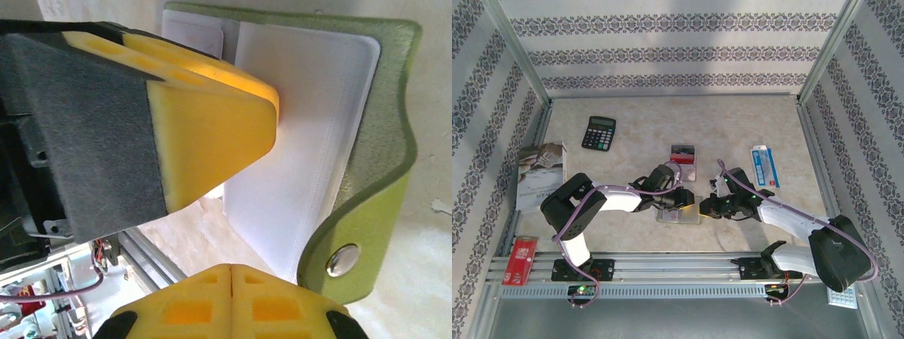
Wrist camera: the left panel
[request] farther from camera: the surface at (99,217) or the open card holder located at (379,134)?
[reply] the open card holder located at (379,134)
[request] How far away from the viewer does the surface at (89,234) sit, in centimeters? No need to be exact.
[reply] I'd estimate 9cm.
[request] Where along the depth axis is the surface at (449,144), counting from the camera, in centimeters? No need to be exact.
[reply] The depth is 9cm.
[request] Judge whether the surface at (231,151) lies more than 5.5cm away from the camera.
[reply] Yes.
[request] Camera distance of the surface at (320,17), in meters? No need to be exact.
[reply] The camera is 0.11m from the surface at (320,17).
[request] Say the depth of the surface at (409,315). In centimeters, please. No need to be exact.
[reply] That's 11cm.
